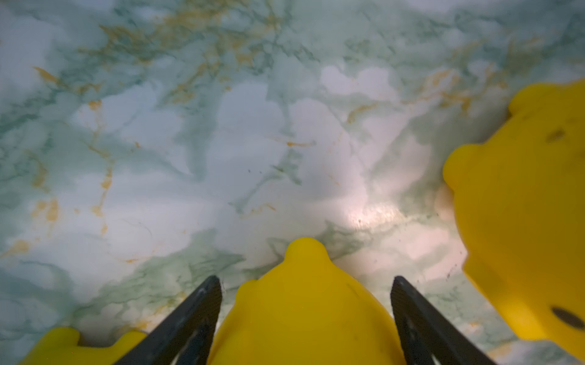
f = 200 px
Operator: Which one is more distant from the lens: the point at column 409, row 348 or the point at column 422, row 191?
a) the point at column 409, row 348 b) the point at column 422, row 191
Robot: b
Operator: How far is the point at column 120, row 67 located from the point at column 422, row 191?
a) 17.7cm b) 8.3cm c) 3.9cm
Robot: a
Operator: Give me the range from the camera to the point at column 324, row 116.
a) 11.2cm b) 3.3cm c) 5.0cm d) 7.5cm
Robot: a
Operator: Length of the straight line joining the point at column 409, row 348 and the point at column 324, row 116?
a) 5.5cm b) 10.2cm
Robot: b
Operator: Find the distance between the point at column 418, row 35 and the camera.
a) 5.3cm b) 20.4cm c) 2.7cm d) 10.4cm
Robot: d
